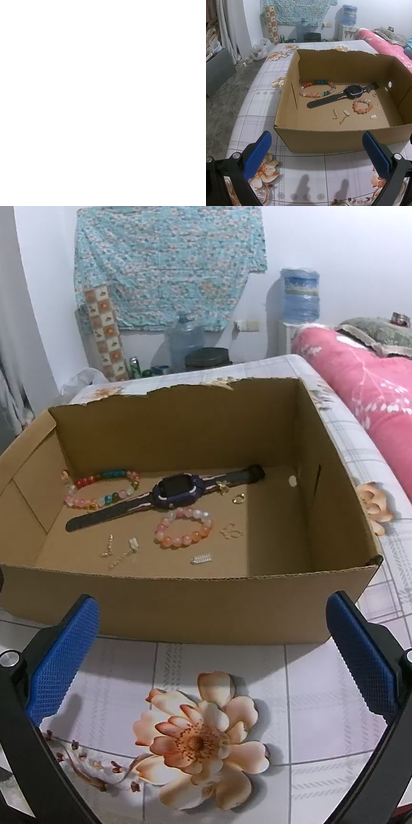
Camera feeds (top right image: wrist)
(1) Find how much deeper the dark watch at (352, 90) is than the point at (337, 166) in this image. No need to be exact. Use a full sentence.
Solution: The extra depth of the dark watch at (352, 90) over the point at (337, 166) is 0.10 m.
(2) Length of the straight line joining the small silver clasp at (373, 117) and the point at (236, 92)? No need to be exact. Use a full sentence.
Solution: A straight line from the small silver clasp at (373, 117) to the point at (236, 92) would be 1.27 m long.
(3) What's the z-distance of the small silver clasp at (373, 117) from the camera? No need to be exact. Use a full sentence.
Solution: The small silver clasp at (373, 117) appears at a camera distance of 0.24 m.
